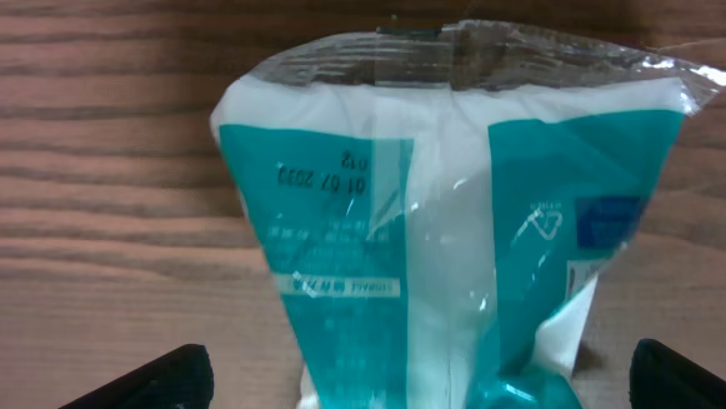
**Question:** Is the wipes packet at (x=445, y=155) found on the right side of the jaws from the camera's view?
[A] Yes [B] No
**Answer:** A

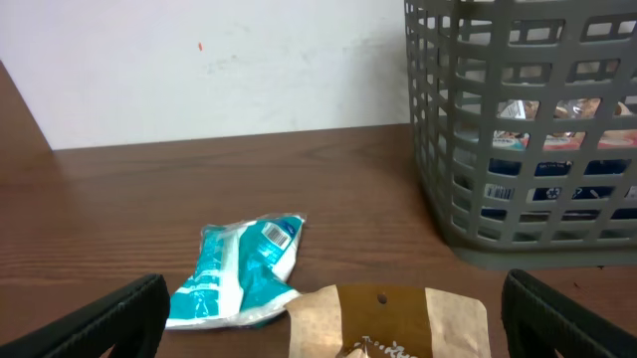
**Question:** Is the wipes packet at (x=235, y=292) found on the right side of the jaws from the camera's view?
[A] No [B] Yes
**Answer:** A

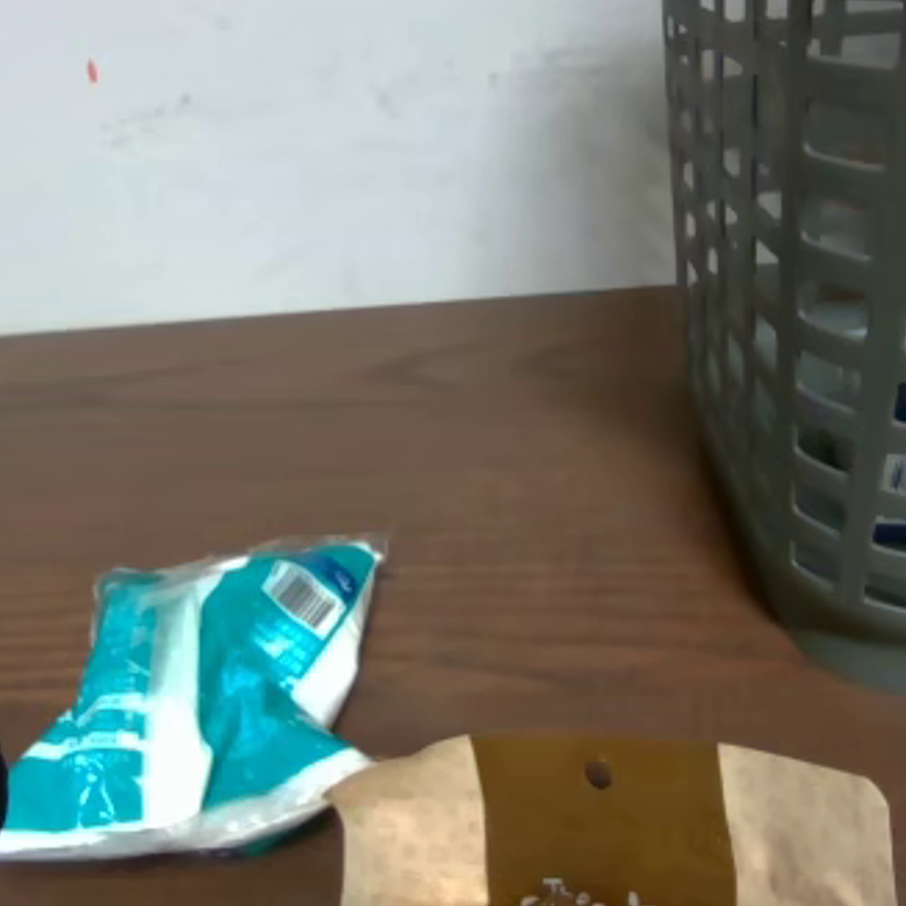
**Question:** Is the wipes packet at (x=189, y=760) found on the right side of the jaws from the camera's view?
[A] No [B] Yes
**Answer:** A

